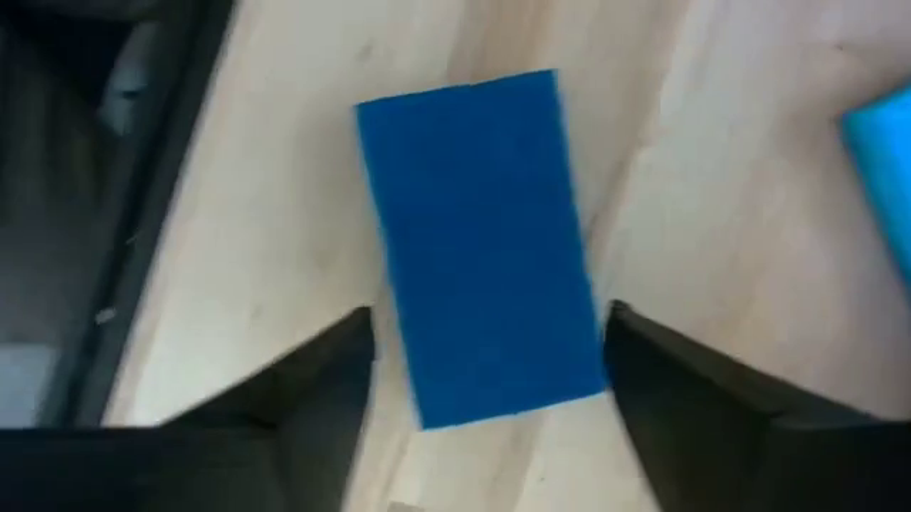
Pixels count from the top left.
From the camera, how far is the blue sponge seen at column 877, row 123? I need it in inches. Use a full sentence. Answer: The photo places the blue sponge seen at column 877, row 123 at a depth of 6 in.
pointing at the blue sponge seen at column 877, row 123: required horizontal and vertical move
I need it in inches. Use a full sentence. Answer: Centering the claw on the blue sponge seen at column 877, row 123 means moving it 5 in right and 2 in up.
